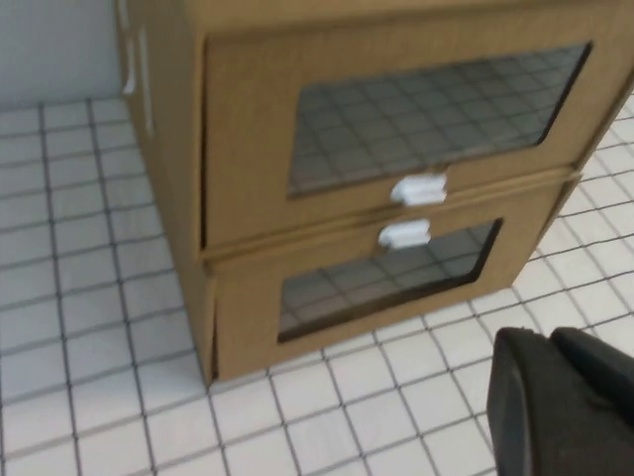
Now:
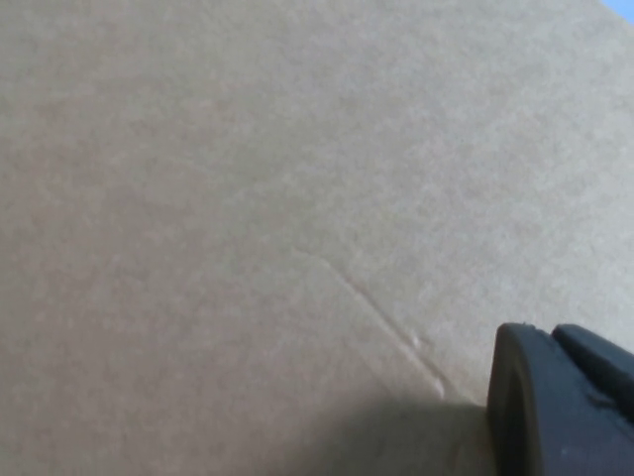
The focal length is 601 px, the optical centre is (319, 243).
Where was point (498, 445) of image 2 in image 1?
on the gripper
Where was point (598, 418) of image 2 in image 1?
on the gripper
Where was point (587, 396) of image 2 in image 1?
on the gripper
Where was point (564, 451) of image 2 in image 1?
on the gripper
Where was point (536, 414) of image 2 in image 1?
on the gripper
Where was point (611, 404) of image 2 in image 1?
on the gripper
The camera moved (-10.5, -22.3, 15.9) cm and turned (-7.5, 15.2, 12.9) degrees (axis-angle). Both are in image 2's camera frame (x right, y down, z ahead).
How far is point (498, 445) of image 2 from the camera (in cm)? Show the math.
Match in image 1: it moves with the camera, so can't triangulate
Depth by eye ≈ 11.1 cm
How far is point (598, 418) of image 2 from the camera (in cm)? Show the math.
Match in image 1: it moves with the camera, so can't triangulate
Depth by eye ≈ 8.3 cm
